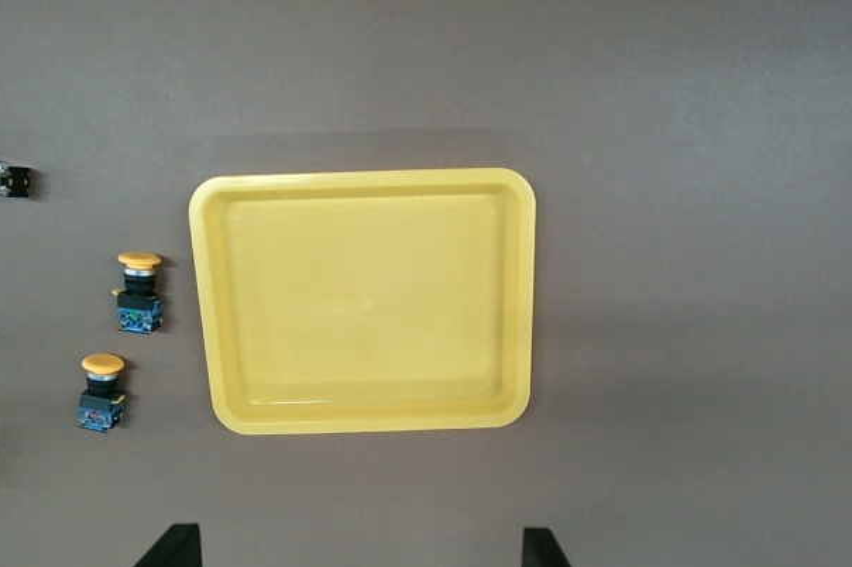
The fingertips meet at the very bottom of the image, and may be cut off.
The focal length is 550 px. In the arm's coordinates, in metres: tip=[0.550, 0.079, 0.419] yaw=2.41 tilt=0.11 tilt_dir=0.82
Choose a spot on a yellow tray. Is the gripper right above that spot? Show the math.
Yellow tray: pixel (367, 295)
Where the gripper would land: (390, 307)
Offset right in the picture ≈ -0.024 m
Offset up in the picture ≈ 0.013 m
Picture right, in the arm's axes = (cos(yaw), sin(yaw)) = (cos(2.41), sin(2.41)) = (-0.744, 0.668)
Picture up, in the arm's axes = (-sin(yaw), cos(yaw)) = (-0.668, -0.744)
Move = offset right · picture right + offset up · picture up = -0.024 · (-0.744, 0.668) + 0.013 · (-0.668, -0.744) = (0.009, -0.026) m
Goal = tip + move = (0.550, 0.079) + (0.009, -0.026) = (0.559, 0.053) m
Length of the move = √(0.009² + (-0.026)²) = 0.028 m
Lined up (within 0.02 m)? 0.028 ≥ 0.02, so no
